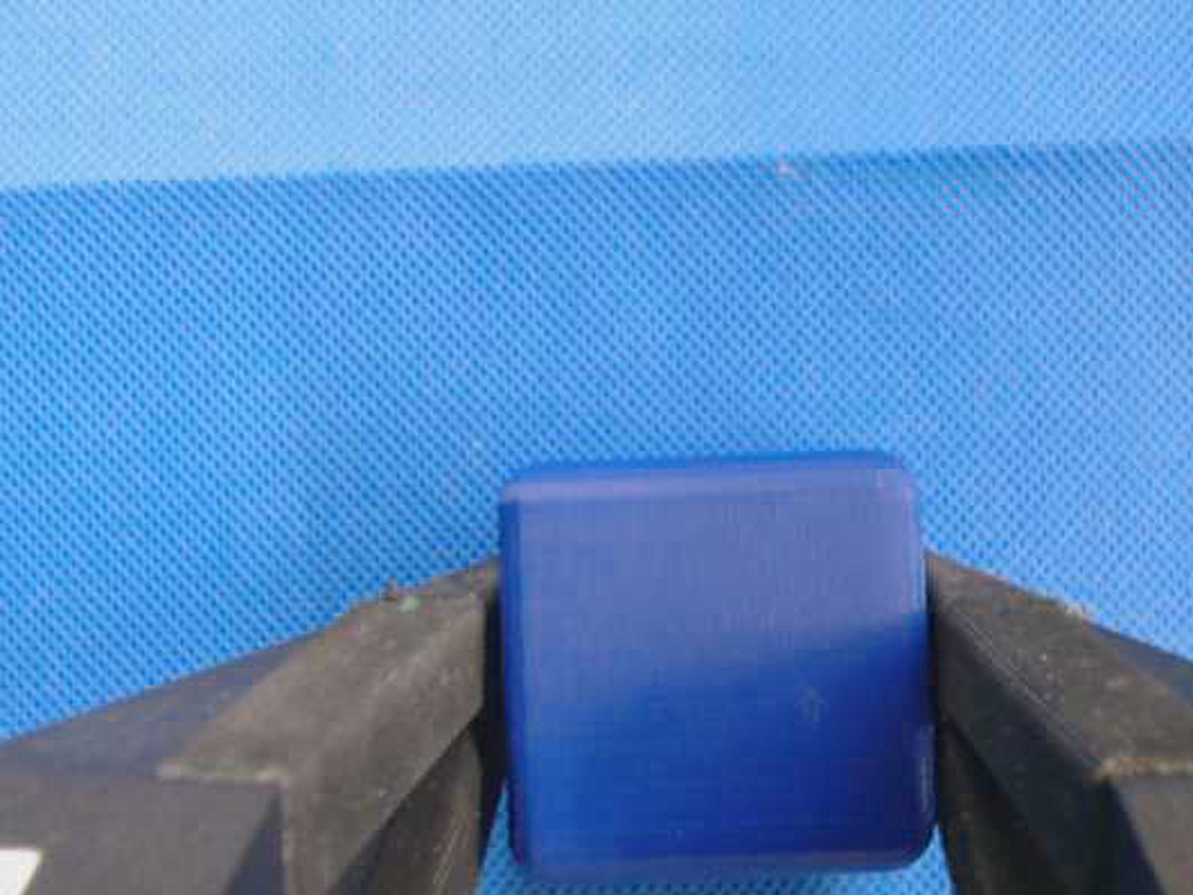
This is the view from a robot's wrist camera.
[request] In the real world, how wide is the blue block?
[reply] 4.1 cm
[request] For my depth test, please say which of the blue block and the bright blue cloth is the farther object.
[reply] the bright blue cloth
